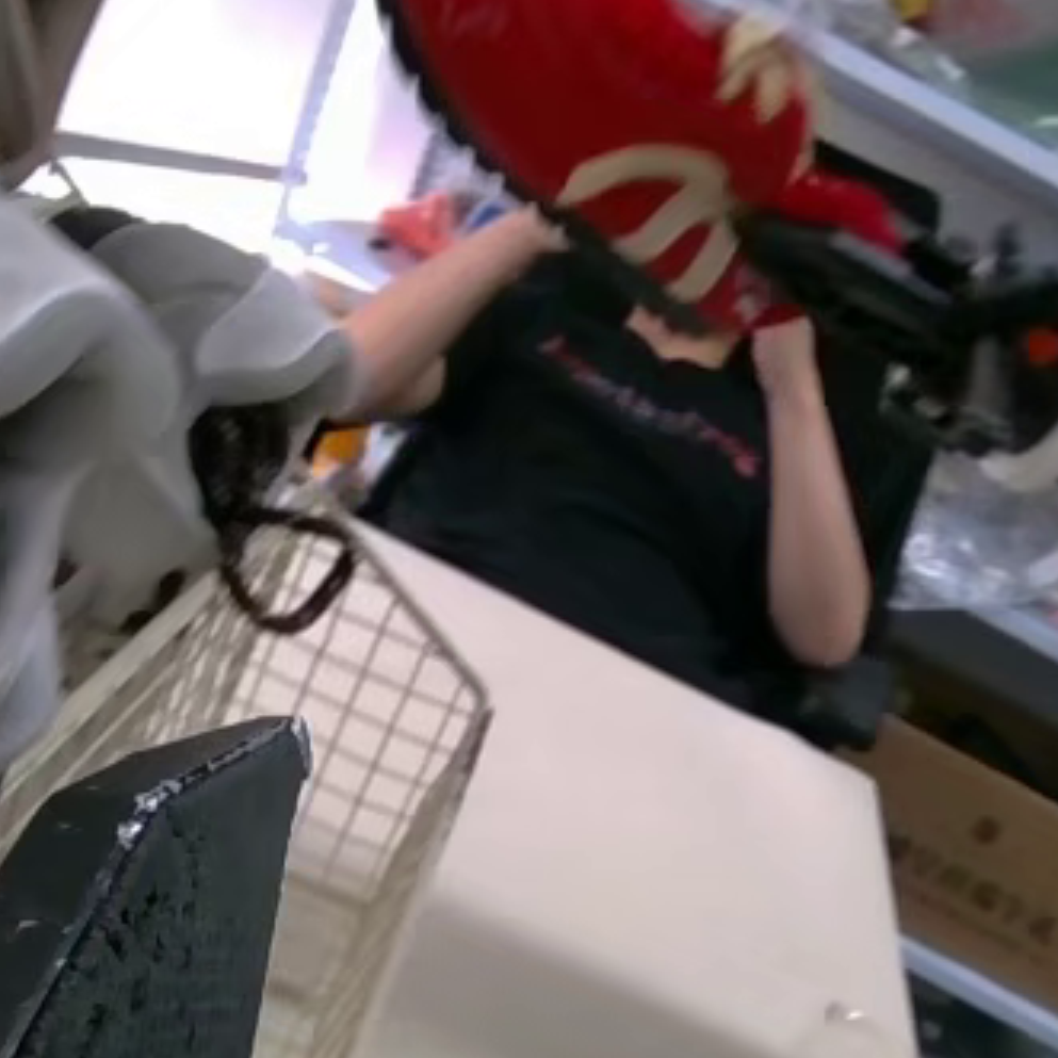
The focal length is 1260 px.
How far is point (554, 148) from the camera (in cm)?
30.5
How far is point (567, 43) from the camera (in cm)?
28.8
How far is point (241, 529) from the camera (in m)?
0.249
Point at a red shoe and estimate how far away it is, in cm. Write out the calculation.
Pixel: (637, 116)
Edges: (533, 201), (684, 6)
Apparent span = √((684 − 533)² + (201 − 6)²) = 247 px
Actual span ≈ 5.8 cm
Depth = focal length × actual span / apparent span = 1260 × 5.8 / 247 = 29.6 cm
